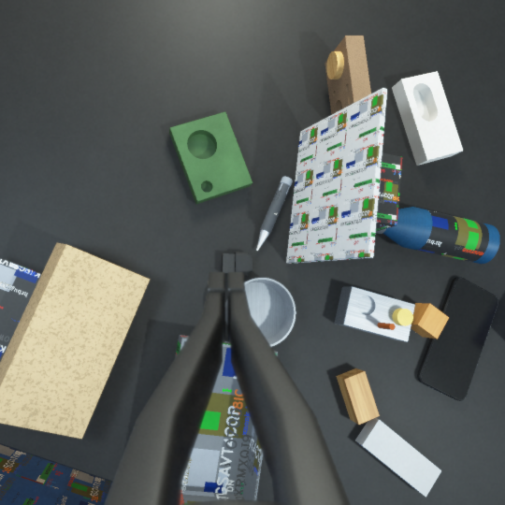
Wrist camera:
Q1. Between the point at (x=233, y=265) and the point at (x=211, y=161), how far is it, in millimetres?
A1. about 118 mm

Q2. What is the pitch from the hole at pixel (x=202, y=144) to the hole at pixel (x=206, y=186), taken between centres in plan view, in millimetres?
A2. about 48 mm

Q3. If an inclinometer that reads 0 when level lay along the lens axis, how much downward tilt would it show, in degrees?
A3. about 76°

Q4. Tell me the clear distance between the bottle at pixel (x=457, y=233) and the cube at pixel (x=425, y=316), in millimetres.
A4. about 60 mm

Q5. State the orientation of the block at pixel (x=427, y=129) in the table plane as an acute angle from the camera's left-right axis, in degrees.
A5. about 73°

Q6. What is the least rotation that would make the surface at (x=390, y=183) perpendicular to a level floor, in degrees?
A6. about 90°

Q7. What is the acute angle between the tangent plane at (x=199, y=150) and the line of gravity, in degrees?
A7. about 90°

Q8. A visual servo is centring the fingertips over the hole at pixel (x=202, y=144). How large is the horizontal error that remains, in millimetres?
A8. about 174 mm

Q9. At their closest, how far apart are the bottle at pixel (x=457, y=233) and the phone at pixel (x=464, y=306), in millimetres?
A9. about 22 mm

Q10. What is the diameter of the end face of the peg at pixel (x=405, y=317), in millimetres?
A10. about 20 mm

